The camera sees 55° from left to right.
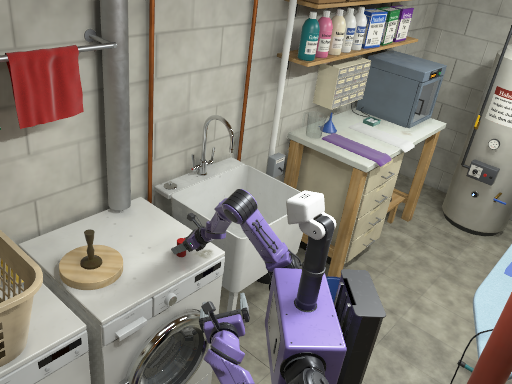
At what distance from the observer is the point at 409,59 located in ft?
11.690

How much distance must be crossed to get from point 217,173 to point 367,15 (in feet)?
4.569

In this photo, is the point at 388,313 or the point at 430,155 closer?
the point at 388,313

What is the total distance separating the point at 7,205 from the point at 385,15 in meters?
2.449

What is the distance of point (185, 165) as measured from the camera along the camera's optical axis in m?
2.553

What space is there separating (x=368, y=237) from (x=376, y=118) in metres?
0.880

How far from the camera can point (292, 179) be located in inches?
129.28

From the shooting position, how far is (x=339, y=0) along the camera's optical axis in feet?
8.656

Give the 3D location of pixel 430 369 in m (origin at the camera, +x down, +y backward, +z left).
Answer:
(0.992, -2.732, -0.975)

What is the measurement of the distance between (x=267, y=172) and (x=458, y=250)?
1824 millimetres

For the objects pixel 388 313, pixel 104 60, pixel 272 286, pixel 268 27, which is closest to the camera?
pixel 272 286

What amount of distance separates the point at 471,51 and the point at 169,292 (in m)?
3.455

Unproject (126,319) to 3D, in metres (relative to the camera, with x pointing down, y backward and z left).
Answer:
(0.451, -1.730, 0.458)

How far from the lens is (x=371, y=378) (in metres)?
2.630

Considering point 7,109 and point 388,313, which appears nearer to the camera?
point 7,109

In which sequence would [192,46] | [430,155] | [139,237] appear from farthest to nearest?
[430,155], [192,46], [139,237]

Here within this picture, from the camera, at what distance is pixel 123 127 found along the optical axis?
200.4cm

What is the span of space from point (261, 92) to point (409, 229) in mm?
1919

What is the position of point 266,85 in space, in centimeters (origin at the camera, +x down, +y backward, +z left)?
(-61.0, -280.1, -6.0)

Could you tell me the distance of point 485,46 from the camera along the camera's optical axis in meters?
4.007

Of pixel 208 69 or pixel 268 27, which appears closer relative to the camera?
pixel 208 69

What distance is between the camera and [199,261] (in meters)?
1.974

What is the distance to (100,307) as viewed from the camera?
1.695 metres
